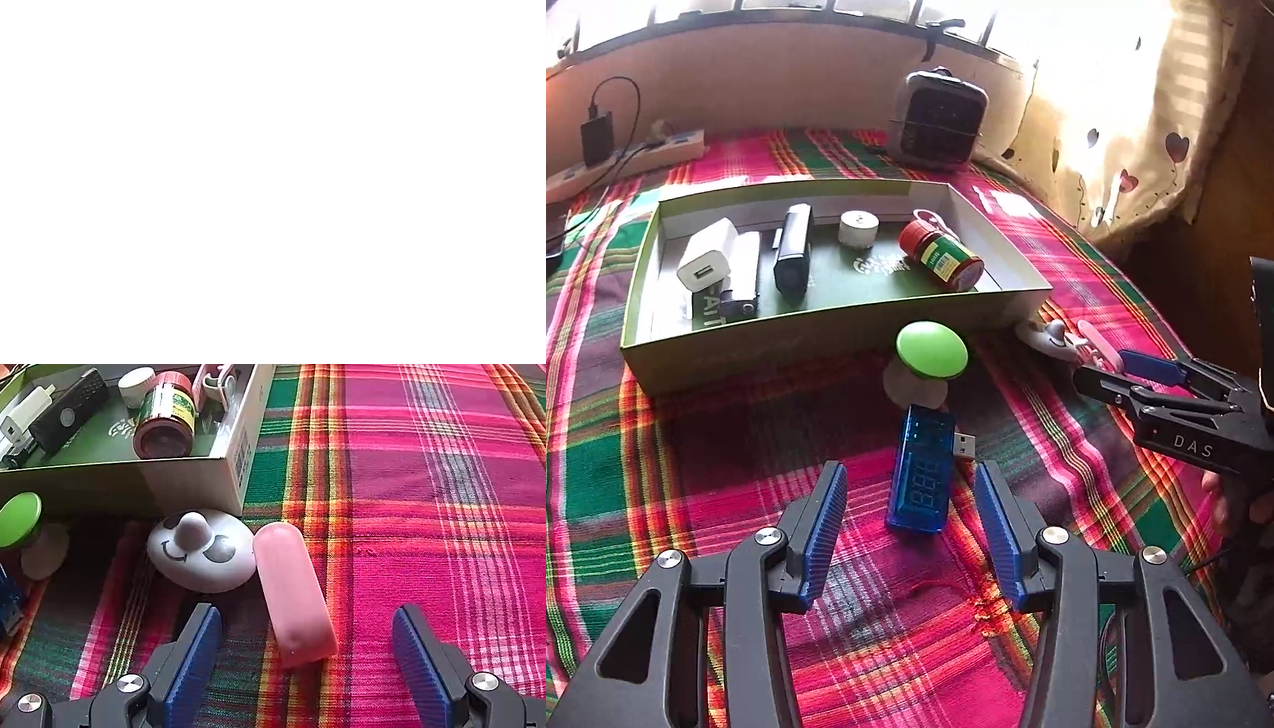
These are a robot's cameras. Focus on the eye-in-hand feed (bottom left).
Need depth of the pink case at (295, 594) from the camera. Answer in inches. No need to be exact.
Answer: 4 in
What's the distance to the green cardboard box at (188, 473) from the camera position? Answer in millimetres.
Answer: 138 mm
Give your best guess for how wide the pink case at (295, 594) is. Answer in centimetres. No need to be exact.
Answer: 2 cm
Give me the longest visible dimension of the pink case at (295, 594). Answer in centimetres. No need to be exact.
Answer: 5 cm
